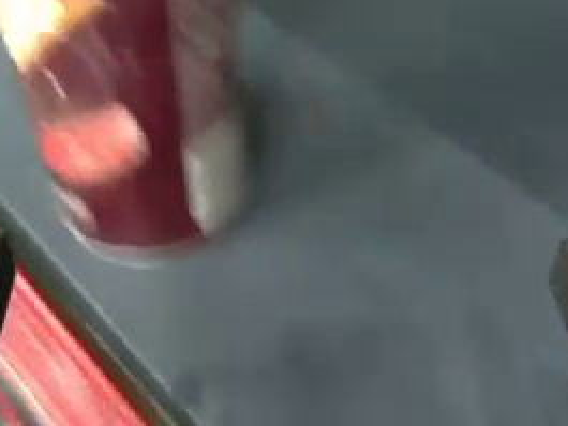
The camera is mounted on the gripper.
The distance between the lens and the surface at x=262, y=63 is 11.5in.
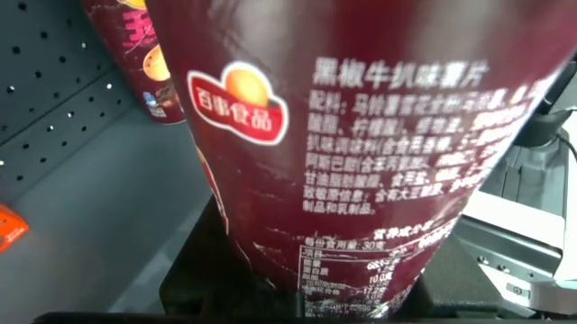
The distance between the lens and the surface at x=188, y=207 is 11.6in.
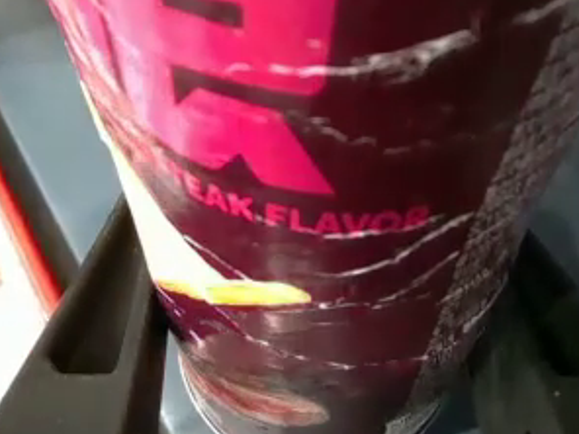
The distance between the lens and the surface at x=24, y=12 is 10.2in.
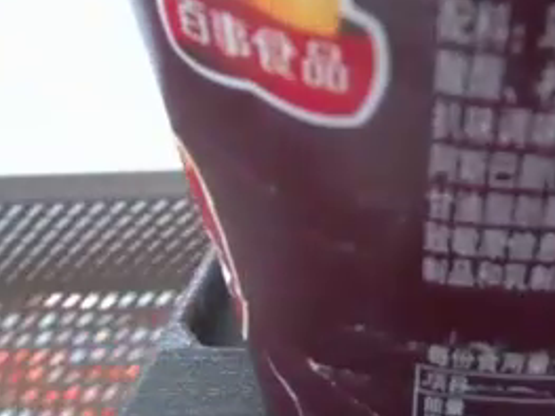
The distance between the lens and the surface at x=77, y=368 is 16.2in.
